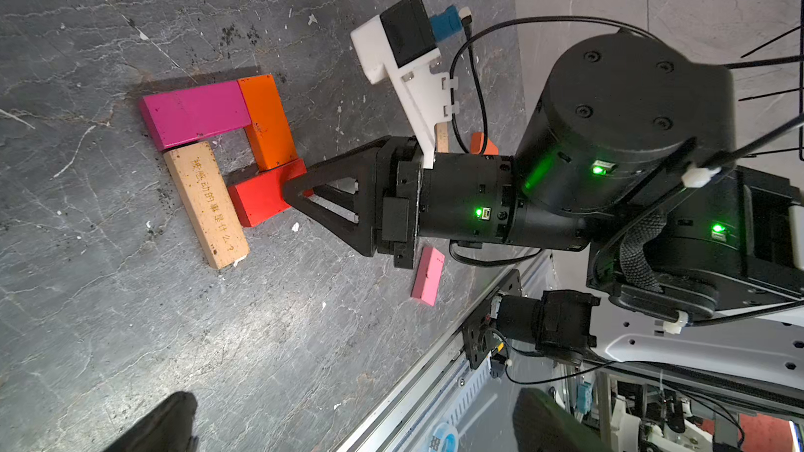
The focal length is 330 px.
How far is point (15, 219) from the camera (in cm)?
16.2
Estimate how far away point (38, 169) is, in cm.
16.8
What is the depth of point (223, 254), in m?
0.219
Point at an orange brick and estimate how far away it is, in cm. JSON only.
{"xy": [267, 133], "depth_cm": 24.0}
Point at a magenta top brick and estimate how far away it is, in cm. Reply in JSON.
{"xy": [188, 115], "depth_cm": 20.3}
